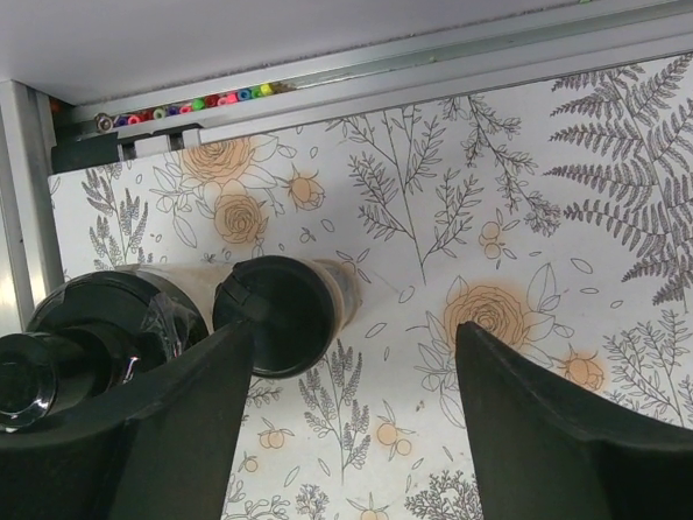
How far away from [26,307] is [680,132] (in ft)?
1.188

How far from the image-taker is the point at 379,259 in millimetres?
263

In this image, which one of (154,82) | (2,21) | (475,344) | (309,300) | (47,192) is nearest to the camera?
(475,344)

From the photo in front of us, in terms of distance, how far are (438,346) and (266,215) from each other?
114 millimetres

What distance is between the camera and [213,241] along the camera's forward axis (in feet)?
0.897

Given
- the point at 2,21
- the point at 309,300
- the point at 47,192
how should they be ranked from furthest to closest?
1. the point at 47,192
2. the point at 2,21
3. the point at 309,300

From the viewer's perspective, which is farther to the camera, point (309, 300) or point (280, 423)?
point (280, 423)

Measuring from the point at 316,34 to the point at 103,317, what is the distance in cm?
19.7

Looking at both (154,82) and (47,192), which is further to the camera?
(154,82)

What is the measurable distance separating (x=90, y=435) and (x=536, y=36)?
11.60 inches

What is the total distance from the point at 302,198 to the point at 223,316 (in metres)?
0.117

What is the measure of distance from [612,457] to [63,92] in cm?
35.2

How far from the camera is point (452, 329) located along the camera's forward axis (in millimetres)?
258

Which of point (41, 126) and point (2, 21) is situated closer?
point (2, 21)

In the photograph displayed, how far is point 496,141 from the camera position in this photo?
0.256 metres

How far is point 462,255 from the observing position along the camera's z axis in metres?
0.258

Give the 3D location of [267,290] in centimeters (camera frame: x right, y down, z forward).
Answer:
(-2.5, 1.0, 16.1)

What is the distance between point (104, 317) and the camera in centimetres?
16.6

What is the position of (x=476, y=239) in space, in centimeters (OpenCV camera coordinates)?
(6.7, -1.0, 25.7)

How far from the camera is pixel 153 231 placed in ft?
0.909

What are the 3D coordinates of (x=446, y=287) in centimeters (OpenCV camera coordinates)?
(5.2, 1.4, 25.9)

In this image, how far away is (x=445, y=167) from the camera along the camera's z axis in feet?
0.849

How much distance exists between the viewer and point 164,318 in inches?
6.70
